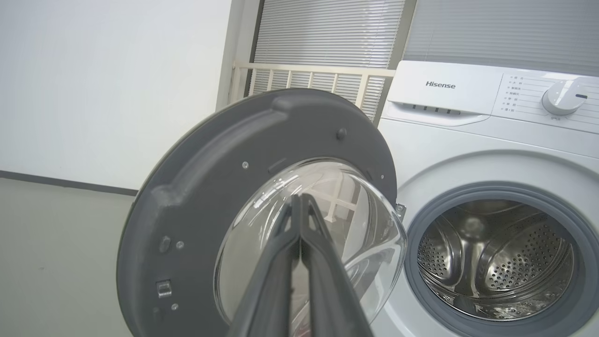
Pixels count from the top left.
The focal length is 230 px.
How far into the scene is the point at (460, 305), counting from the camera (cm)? That's 53.9 cm.
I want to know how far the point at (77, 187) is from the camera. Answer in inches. Maybe 39.5 in.
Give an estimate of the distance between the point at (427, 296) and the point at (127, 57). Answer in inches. About 53.0 in.
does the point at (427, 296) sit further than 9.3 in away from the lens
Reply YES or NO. YES
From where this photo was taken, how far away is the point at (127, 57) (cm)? Approximately 95.6 cm.
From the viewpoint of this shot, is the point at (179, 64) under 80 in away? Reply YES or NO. YES
